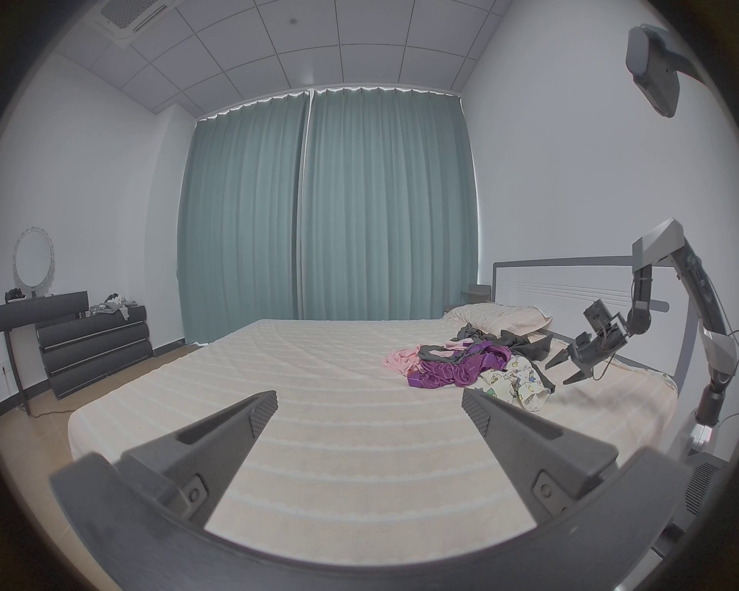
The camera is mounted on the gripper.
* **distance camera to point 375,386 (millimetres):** 604
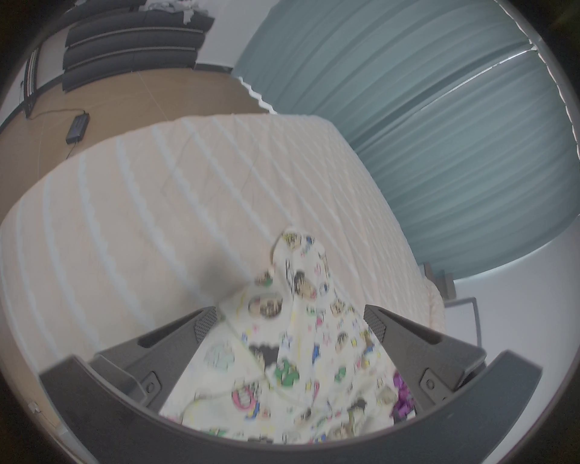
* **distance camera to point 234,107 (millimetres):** 1100
